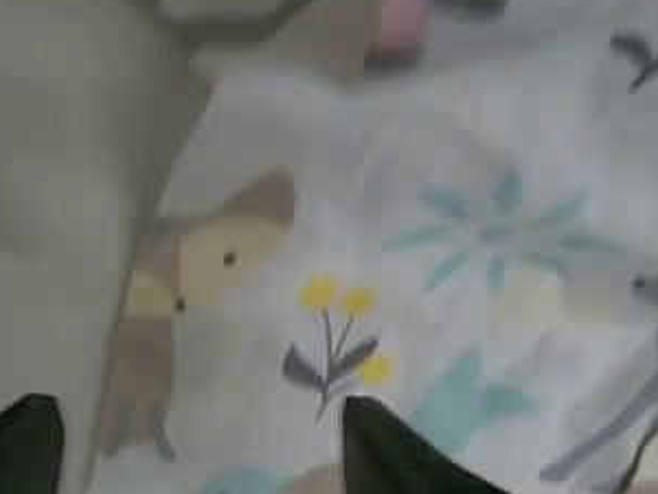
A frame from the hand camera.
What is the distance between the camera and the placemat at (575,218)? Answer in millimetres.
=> roughly 173 mm
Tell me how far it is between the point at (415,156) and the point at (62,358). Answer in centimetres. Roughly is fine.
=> roughly 8 cm
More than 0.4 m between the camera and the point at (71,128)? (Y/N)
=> N
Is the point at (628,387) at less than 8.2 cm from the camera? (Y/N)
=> N
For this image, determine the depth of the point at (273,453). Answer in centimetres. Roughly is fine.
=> roughly 19 cm
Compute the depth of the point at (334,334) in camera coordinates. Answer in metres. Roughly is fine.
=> roughly 0.18 m
